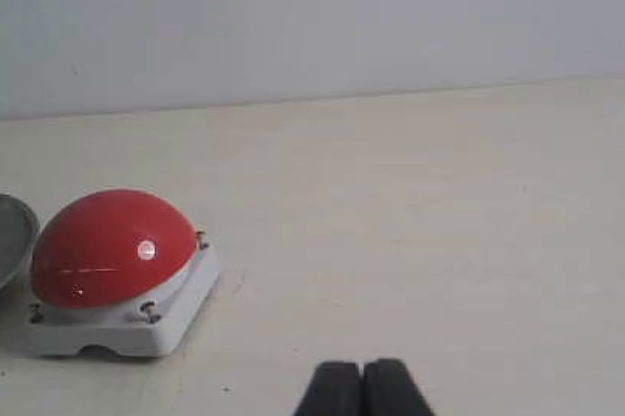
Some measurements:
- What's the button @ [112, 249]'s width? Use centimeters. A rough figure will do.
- 10 centimeters
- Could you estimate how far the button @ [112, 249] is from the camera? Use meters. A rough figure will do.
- 0.40 meters
